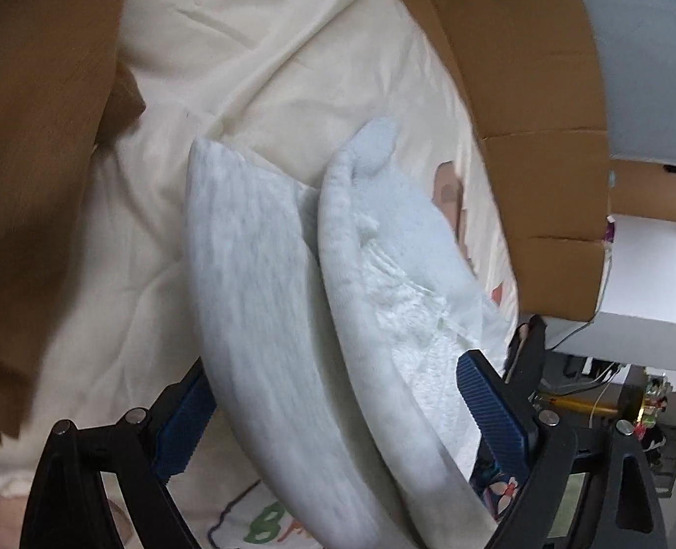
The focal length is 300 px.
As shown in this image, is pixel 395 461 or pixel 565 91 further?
pixel 565 91

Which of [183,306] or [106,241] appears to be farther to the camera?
[183,306]

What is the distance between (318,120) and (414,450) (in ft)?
0.52

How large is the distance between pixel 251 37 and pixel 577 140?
453 mm

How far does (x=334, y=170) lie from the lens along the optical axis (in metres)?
0.15

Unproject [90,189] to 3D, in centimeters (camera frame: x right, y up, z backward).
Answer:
(-8.7, 3.0, -7.7)

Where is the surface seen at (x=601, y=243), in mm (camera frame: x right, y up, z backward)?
(472, 54, -388)

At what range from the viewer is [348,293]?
109 millimetres

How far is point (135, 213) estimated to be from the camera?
9.3 cm

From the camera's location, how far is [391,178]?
0.659 feet

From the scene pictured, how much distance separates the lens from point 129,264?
0.10 m

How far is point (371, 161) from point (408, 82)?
0.340ft

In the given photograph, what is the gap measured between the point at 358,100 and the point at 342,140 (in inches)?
1.38

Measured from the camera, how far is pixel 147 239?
9.9 centimetres

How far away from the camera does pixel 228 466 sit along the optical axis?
0.14 meters

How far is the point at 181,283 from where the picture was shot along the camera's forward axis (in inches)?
4.48

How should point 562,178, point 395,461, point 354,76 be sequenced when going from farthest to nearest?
1. point 562,178
2. point 354,76
3. point 395,461

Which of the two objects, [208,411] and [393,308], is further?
[393,308]

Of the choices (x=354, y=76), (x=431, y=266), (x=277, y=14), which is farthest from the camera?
(x=431, y=266)

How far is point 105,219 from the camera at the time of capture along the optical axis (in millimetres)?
84

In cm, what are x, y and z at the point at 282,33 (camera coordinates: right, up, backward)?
(-2.7, 11.4, -10.9)

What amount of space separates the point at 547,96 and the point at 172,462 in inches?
19.98

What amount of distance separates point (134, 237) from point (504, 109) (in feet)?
1.54
